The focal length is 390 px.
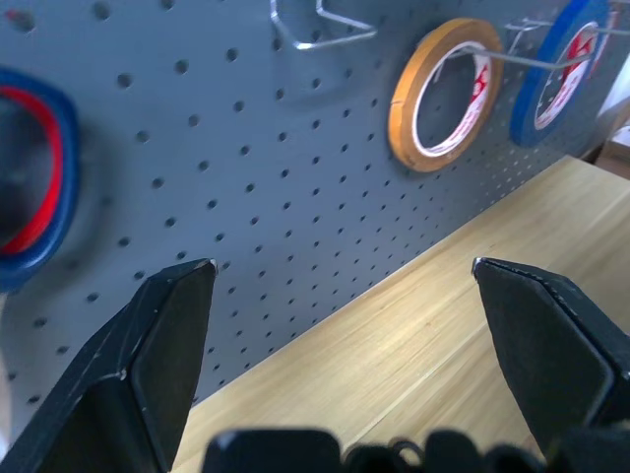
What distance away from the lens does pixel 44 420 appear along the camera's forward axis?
0.184 ft

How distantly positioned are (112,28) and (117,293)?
4.96 inches

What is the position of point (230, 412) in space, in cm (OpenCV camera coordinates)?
(-6.2, 13.0, 28.9)

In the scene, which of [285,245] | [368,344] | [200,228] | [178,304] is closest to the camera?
[178,304]

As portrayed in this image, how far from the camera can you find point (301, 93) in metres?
0.21

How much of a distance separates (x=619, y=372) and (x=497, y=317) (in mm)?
36

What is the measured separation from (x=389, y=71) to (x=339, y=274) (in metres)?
0.16

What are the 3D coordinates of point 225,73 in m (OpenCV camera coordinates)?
(-0.040, -0.076, 0.177)

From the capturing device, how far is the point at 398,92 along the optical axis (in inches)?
9.65

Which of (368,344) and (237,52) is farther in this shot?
(368,344)

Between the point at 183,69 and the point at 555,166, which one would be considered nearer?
the point at 183,69

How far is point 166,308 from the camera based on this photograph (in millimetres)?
73

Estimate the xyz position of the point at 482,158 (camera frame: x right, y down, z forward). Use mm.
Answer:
(164, -78, 377)

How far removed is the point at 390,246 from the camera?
13.91 inches

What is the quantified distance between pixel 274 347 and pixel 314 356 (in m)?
0.03

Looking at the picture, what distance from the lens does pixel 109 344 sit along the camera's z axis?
0.07 m

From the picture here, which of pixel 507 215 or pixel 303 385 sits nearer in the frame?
pixel 303 385

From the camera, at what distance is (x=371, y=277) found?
363 mm

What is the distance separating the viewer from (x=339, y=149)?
0.25m

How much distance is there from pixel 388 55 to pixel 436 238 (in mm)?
225

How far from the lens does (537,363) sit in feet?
0.26

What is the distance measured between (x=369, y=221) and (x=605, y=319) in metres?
0.24

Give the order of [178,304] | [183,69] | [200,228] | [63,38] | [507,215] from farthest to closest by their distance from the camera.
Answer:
[507,215], [200,228], [183,69], [63,38], [178,304]
